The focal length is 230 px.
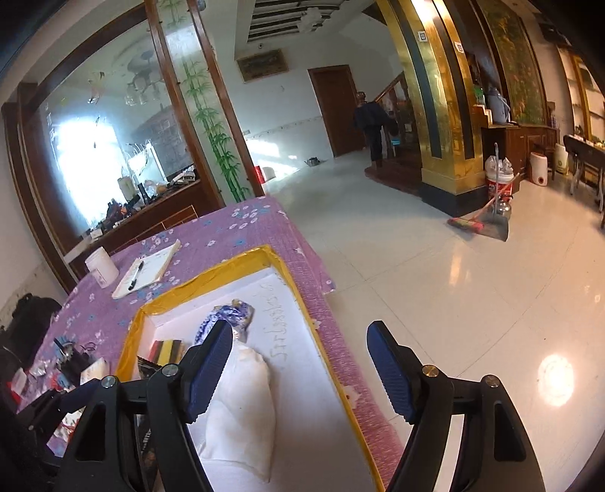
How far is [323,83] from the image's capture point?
3.711 metres

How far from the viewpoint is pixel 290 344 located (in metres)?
0.206

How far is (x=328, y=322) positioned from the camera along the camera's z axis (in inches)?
9.04

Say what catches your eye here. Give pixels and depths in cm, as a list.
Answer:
- white pouch [238,413]: 14.3 cm

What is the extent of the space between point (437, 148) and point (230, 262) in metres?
1.900

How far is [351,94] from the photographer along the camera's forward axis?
3.938 meters

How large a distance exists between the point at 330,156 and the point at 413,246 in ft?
12.112

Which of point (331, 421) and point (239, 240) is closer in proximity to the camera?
point (331, 421)

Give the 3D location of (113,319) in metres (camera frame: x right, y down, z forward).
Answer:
(-0.392, 0.124, 0.365)

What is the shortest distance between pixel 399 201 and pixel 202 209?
5.894 feet

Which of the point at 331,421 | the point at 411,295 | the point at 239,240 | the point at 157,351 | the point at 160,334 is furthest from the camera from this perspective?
the point at 411,295

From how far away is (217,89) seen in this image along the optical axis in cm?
100.4

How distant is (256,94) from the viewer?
353.2 cm

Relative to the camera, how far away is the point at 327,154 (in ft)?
14.687

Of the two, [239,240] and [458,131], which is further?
[458,131]

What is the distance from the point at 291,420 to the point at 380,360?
0.101 meters

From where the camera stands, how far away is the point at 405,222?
174.7 cm

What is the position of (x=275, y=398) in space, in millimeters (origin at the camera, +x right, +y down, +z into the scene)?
(-18, 110, 164)
